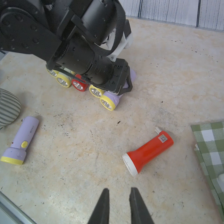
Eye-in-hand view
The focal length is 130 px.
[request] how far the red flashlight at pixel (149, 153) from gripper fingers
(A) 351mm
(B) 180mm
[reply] B
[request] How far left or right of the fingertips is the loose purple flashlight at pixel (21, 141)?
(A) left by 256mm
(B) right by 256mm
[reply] A
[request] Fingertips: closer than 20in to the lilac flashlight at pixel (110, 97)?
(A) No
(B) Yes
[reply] B
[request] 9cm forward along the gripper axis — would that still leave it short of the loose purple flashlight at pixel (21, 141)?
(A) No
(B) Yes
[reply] B
